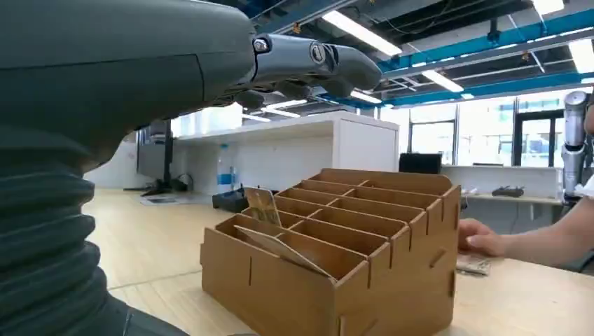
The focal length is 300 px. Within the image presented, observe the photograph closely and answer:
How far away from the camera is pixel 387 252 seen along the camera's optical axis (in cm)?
21.5

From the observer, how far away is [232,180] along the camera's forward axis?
113.4 cm

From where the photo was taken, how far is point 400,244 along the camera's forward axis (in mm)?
224

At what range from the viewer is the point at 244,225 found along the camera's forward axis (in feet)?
1.123

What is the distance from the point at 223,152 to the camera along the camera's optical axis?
116.5 cm

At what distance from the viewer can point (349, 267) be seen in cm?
22.1

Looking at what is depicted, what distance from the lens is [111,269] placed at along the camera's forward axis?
1.262ft

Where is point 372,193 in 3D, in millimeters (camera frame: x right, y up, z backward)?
(71, -21, -315)

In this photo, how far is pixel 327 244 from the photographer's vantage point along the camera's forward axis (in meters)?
0.238

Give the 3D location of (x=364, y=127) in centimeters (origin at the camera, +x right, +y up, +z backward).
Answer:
(11.9, 9.2, -59.5)

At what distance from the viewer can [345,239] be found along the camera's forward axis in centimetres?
25.3
